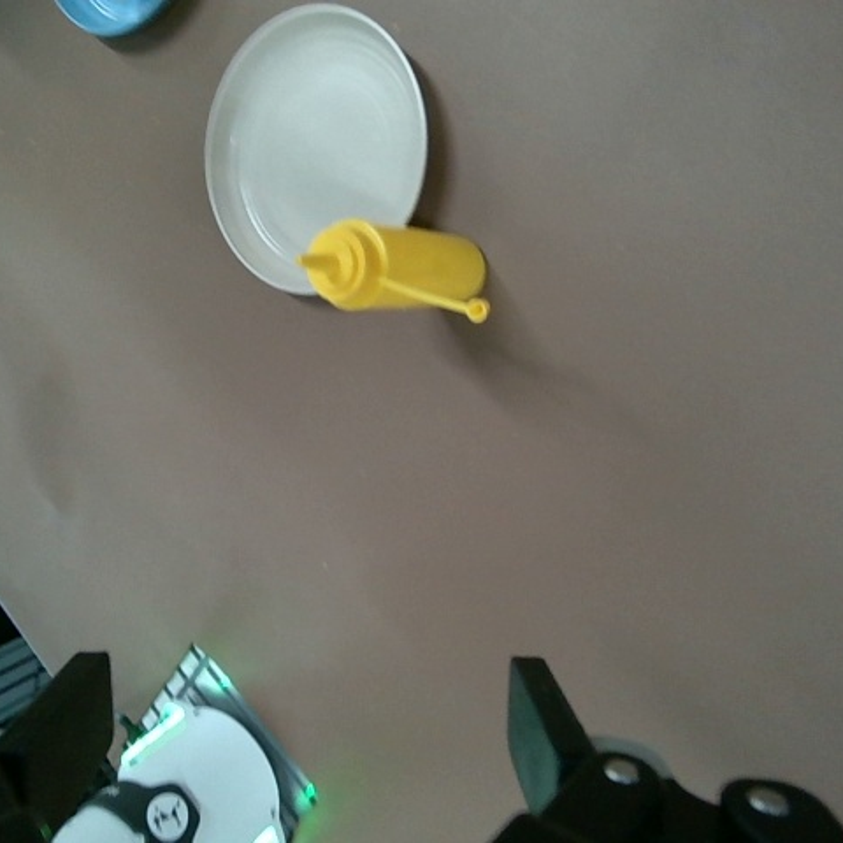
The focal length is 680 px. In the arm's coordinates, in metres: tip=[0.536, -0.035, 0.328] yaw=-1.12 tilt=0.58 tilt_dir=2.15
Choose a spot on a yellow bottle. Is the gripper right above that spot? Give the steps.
Yellow bottle: pixel (362, 264)
Spot straight below the gripper: (617, 435)
Offset right in the image ~ -0.098 m
Offset up in the image ~ 0.105 m
Image right, in the arm's axes = (cos(yaw), sin(yaw)) = (cos(-1.12), sin(-1.12)) = (0.436, -0.900)
Image up, in the arm's axes = (-sin(yaw), cos(yaw)) = (0.900, 0.436)
Move = offset right * image right + offset up * image up = -0.098 * (0.436, -0.900) + 0.105 * (0.900, 0.436) = (0.052, 0.134) m
Goal = tip + move = (0.536, -0.035) + (0.052, 0.134) = (0.588, 0.099) m
Distance to move = sqrt(0.052**2 + 0.134**2) = 0.144 m
Lined up (within 0.02 m)? 0.144 >= 0.02, so no
